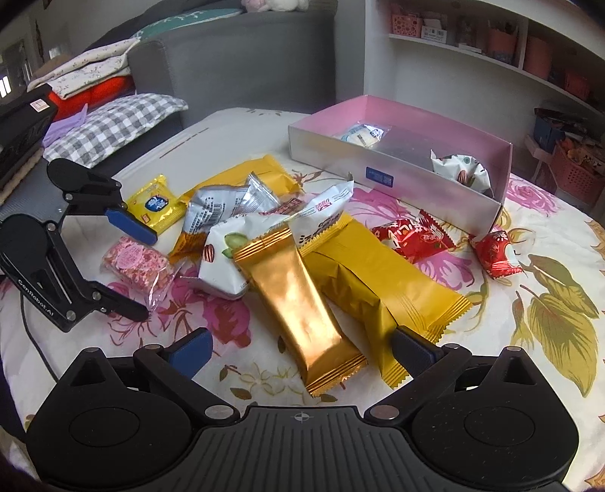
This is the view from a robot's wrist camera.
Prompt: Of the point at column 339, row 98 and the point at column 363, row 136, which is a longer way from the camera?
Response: The point at column 339, row 98 is more distant.

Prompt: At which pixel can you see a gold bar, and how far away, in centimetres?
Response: column 302, row 302, 17 cm

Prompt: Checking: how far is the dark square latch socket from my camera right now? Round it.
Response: The camera can't see the dark square latch socket from here.

